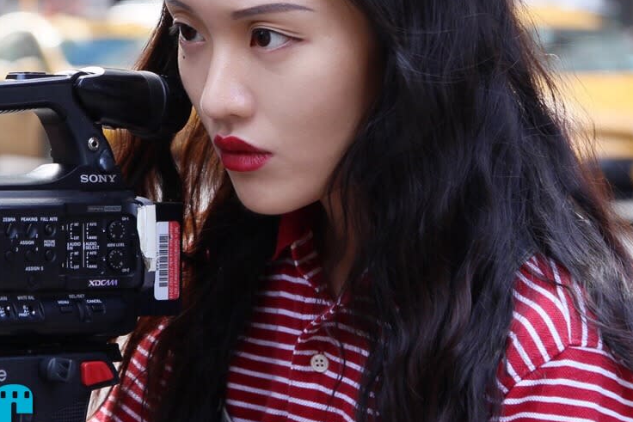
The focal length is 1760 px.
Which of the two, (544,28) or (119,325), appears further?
(544,28)

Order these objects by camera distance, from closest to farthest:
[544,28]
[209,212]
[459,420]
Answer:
1. [459,420]
2. [209,212]
3. [544,28]

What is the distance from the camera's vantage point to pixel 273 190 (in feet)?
5.36

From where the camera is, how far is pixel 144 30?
14.8 m

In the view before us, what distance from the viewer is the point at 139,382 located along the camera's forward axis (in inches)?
73.3

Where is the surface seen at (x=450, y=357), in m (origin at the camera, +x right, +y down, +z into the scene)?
(0.12, 0.13, 1.54)

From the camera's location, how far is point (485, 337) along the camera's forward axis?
5.04 ft

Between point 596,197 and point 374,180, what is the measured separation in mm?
255

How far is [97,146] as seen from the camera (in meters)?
1.75

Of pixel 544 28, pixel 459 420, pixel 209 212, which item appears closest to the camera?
pixel 459 420

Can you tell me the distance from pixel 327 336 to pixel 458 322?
208 mm

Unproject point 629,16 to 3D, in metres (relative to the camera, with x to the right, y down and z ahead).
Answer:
(5.81, -3.63, 33.28)

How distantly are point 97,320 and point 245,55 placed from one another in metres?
0.30

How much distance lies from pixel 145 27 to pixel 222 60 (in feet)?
43.3

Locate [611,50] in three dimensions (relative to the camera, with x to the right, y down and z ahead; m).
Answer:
(2.23, -1.22, 13.58)

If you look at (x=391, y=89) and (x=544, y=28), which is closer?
(x=391, y=89)

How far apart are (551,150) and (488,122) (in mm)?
97

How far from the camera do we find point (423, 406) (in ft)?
5.12

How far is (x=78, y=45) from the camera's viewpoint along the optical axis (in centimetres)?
1462

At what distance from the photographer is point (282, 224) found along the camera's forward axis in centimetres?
181

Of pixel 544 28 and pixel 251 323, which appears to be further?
pixel 544 28

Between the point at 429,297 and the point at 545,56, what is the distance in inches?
13.7

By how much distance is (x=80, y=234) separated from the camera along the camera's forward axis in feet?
5.57
